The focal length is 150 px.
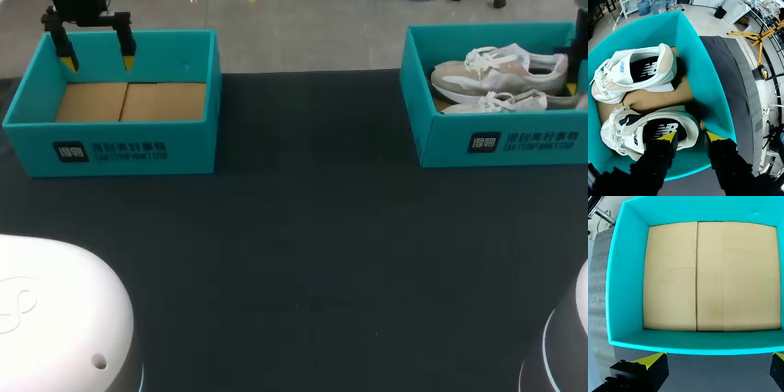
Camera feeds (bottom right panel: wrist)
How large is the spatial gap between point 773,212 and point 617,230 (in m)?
0.342

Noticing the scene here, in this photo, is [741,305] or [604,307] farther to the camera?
[604,307]

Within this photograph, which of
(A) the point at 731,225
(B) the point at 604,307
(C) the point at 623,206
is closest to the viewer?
(C) the point at 623,206

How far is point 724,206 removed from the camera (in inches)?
10.86

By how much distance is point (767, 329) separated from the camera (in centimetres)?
30.1

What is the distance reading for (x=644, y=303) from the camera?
1.225 feet

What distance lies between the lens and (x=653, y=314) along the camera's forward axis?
0.365 m

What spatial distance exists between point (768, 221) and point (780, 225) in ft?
0.106

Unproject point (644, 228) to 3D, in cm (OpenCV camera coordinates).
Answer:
(-12.2, -17.8, 36.6)

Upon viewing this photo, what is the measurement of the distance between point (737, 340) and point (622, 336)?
232 mm

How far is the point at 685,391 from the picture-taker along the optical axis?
0.347m

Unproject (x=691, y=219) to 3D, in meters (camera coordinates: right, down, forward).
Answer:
(0.005, -0.193, 0.342)

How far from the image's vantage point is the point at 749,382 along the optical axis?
307mm

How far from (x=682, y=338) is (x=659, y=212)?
0.965 ft

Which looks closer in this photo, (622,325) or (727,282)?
(622,325)

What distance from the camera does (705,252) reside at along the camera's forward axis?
345 mm

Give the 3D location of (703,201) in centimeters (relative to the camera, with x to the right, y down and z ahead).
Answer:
(2.7, -19.9, 26.8)

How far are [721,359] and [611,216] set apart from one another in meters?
1.802

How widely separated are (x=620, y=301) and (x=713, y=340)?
0.203 metres

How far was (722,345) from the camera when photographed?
0.730 ft

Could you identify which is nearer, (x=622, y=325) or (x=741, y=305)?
(x=622, y=325)

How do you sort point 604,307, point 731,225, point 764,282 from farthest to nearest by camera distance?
point 604,307, point 731,225, point 764,282

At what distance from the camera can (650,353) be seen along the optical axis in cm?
37.2
